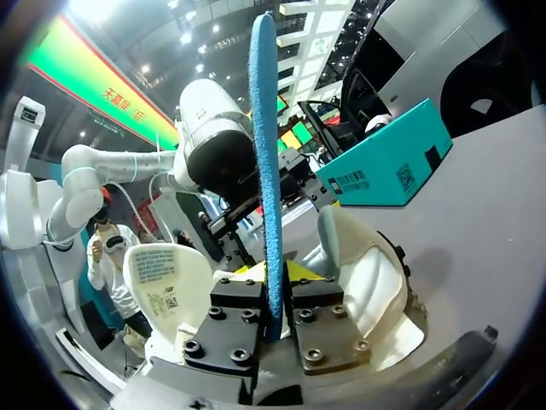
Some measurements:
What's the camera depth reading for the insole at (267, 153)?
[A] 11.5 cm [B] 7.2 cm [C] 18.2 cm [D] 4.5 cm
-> B
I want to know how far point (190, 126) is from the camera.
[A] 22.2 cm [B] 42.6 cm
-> A
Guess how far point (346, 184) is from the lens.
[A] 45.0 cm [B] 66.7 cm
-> A
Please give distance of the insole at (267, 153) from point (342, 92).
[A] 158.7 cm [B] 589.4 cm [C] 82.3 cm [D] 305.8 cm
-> D
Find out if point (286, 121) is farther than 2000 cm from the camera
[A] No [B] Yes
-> A
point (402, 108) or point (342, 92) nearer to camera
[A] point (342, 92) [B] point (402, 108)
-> B
